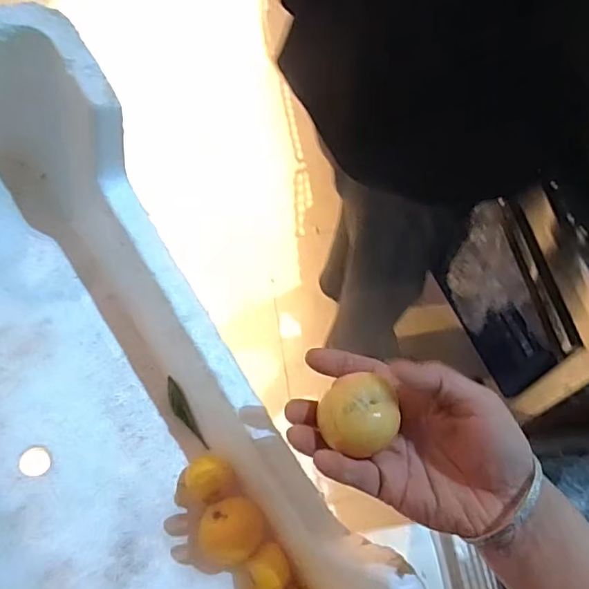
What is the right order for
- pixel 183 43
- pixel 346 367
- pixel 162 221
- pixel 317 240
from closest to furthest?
pixel 346 367, pixel 162 221, pixel 317 240, pixel 183 43

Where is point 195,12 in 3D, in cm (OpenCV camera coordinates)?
(-40.0, -114.4, 209.7)

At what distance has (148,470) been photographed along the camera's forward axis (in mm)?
424

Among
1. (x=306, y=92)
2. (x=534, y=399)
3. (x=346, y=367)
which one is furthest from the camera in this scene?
(x=534, y=399)

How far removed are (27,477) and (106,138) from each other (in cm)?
25.8

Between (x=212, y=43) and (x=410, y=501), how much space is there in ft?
6.720

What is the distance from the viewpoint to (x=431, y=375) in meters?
0.294

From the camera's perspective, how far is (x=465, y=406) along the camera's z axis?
28.9 centimetres

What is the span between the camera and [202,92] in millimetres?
1649

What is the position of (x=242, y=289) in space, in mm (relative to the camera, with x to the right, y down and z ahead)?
(-147, -15, 1476)

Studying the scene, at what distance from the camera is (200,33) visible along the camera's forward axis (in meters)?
2.037

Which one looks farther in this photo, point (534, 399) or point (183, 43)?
point (183, 43)

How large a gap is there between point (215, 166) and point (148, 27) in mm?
921

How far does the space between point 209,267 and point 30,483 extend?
1.108m

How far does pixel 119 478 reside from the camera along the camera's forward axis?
0.413 meters

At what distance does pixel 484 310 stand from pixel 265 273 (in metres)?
0.637

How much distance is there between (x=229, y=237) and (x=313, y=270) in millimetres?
272

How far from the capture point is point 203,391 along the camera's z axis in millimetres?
411

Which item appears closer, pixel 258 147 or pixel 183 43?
pixel 258 147

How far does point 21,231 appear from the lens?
0.437m

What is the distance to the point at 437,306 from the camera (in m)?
1.475

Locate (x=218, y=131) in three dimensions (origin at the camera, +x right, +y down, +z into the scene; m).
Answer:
(-0.240, -0.514, 1.622)

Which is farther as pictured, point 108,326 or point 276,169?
point 276,169
